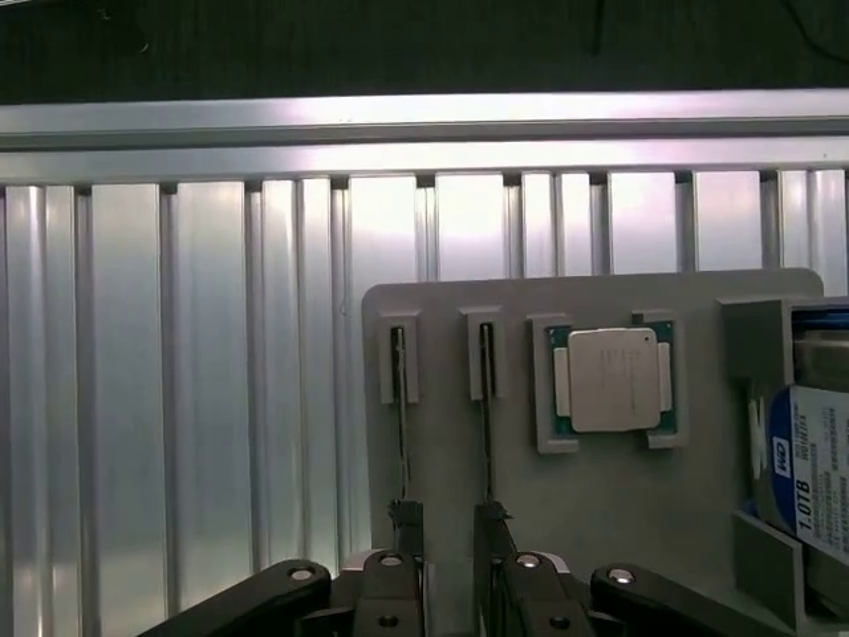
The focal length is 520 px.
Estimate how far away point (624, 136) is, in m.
0.246
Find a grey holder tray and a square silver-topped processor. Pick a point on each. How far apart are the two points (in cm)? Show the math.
Grey holder tray: pixel (638, 498), depth ≈ 23.0 cm
Square silver-topped processor: pixel (614, 378), depth ≈ 21.7 cm
Gap across the image ≈ 5.7 cm
Depth gap = 23.0 − 21.7 = 1.3 cm
Total distance = √(gap across the image² + depth gap²) = √(5.7² + 1.3²) = 5.8 cm
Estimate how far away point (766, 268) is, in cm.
23.7
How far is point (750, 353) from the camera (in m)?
0.214
